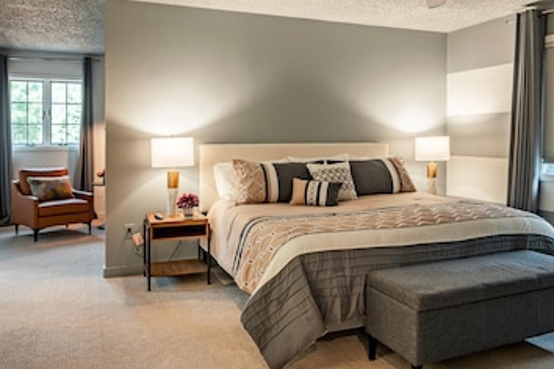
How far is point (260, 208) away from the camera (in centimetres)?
401

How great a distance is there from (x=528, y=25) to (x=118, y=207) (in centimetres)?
430

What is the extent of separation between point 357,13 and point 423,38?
1228 millimetres

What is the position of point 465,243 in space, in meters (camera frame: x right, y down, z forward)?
(1.25, 0.38, 3.21)

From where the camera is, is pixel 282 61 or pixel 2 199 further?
pixel 2 199

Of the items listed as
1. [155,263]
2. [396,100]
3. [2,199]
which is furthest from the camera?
[2,199]

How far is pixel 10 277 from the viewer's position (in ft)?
15.5

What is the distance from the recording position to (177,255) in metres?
4.91

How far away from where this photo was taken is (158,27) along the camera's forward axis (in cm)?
466

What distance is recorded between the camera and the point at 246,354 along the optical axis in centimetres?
306

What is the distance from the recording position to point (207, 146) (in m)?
4.86

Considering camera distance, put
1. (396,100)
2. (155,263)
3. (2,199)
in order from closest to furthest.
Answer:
(155,263) → (396,100) → (2,199)

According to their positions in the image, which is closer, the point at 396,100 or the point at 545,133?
the point at 545,133

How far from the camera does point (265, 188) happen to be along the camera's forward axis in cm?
435

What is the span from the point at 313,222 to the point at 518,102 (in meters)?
2.80

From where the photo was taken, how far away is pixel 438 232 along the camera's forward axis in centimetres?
317

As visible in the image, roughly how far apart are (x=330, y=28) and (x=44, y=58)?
4.67 m

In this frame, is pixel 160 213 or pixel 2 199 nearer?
pixel 160 213

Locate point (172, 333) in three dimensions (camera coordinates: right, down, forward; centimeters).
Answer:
(-68, 97, 339)

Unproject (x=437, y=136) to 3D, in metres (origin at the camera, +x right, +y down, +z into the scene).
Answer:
(1.87, -0.56, 5.57)

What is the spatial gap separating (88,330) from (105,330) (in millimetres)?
113

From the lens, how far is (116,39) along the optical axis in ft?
14.9

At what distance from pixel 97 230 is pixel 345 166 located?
392cm
